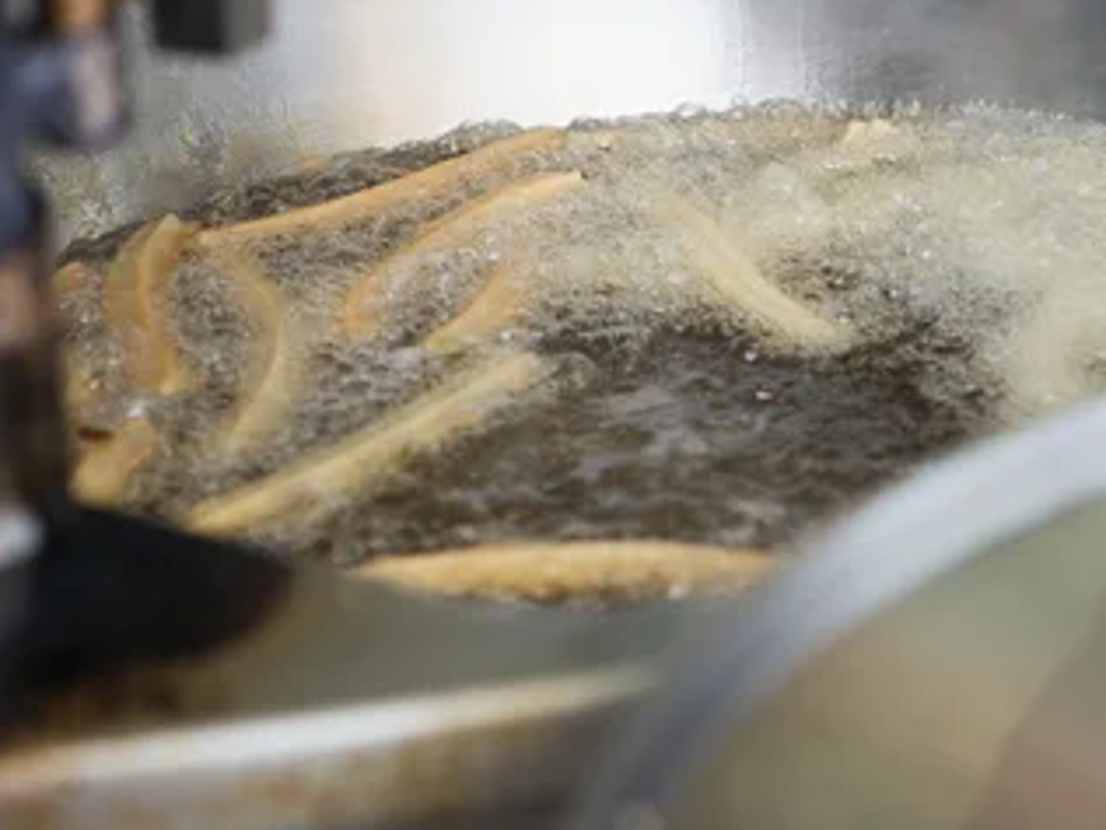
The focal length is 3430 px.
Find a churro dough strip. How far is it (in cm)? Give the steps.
Pixel: (575, 569)
Opposite edges: (358, 572), (768, 569)
Size in the image = √((768 − 358)² + (572 − 569)²) = 410 px
Real size ≈ 10.3 cm
Distance = focal length × real size / size in the image = 3430 × 10.3 / 410 = 86.2 cm
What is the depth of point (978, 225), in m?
1.155
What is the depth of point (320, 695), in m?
0.713
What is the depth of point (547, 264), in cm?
111.5
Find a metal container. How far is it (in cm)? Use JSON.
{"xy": [1020, 33], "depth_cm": 124.6}
